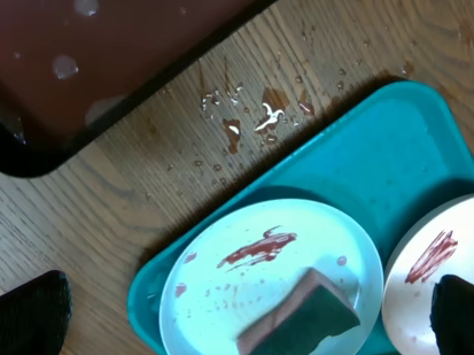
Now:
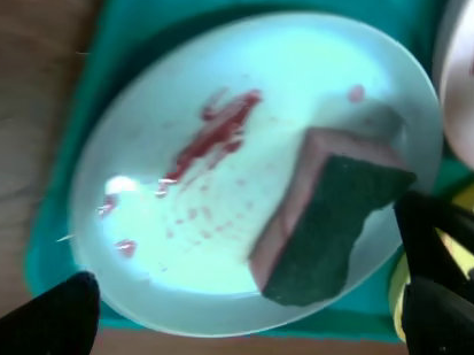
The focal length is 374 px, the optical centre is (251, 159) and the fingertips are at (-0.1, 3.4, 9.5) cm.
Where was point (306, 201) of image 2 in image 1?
[296, 308]
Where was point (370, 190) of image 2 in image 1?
[334, 317]
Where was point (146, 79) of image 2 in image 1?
[252, 206]
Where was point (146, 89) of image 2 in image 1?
[249, 210]
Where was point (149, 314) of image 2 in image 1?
[169, 347]
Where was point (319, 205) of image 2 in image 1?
[304, 312]
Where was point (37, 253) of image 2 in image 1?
[143, 272]
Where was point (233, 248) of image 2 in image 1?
[234, 324]
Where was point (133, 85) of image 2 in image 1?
[245, 207]
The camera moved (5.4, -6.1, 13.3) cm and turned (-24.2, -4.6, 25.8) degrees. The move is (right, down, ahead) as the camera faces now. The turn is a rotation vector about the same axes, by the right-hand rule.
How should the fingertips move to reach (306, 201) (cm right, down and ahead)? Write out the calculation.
Match in image 1: (296, 308)
Lens distortion: small
With the camera's turn undone = (296, 308) rotated by (24.2, 4.6, -25.8) degrees = (347, 110)
Parallax in y = 110 - 201 = -91 px
Pixels from centre = 110 - 159 = -49 px
Depth = (focal length × move down - pixels from centre × move ahead) / parallax = (374 × (-6.1) - (-49) × 13.3) / (-91) = (-2281.4 - (-651.7)) / (-91) = -1629.7 / (-91) = 17.9 cm
Right of the camera = (x - centre x) × depth / focal length = (306 - 251) × 17.9 / 374 = 2.6 cm
Down from the camera = (y - centre y) × depth / focal length = (201 - 159) × 17.9 / 374 = 2.0 cm
From the fingertips = (right, down, depth) - fingertips = (2.6, 2.0, 17.9) - (-0.1, 3.4, 9.5) = (2.7, -1.4, 8.4) cm
Would the fingertips close on that exact spot? no
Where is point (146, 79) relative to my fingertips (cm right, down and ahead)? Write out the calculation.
Match in image 1: (252, 206)
Lens distortion: small
With the camera's turn undone = (252, 206) rotated by (24.2, 4.6, -25.8) degrees = (267, 37)
Parallax in x = 267 - 146 = 121 px
Pixels from centre = 267 - 251 = 16 px
Depth = (focal length × move right - pixels from centre × move ahead) / parallax = (374 × 5.4 - 16 × 13.3) / 121 = (2019.6 - 212.8) / 121 = 1806.8 / 121 = 14.9 cm
Right of the camera = (x - centre x) × depth / focal length = (146 - 251) × 14.9 / 374 = -4.2 cm
Down from the camera = (y - centre y) × depth / focal length = (79 - 159) × 14.9 / 374 = -3.2 cm
From the fingertips = (right, down, depth) - fingertips = (-4.2, -3.2, 14.9) - (-0.1, 3.4, 9.5) = (-4.1, -6.6, 5.4) cm
Would the fingertips close on that exact spot? no
